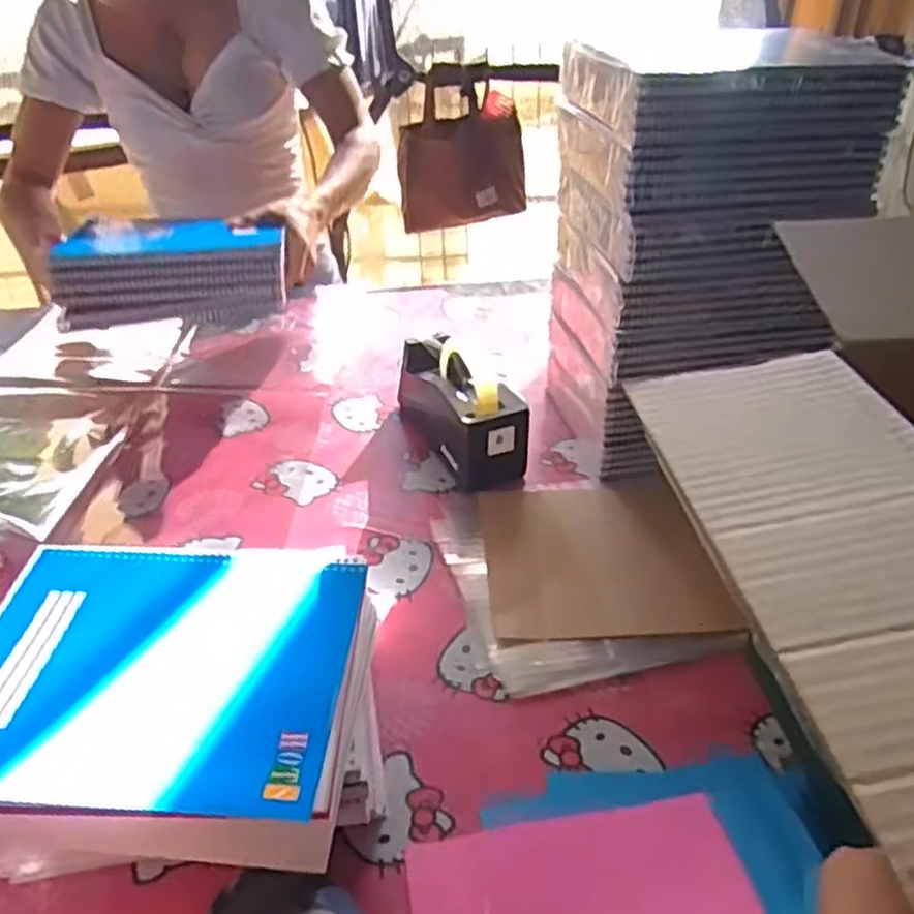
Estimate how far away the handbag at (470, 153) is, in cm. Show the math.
Edge pixels: (464, 72), (463, 225)
True span ≈ 32.8 cm
Span in pixels = √((464 - 463)² + (225 - 72)²) = 153 px
Focal length ≈ 790 px
Distance from the camera = focal length · true span / span in pixels = 790 · 32.8 / 153 = 169.4 cm
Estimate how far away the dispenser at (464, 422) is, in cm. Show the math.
Edge pixels: (407, 339), (520, 481)
True span ≈ 20.6 cm
Span in pixels = √((520 - 407)² + (481 - 339)²) = 181 px
Distance from the camera = focal length · true span / span in pixels = 790 · 20.6 / 181 = 89.9 cm
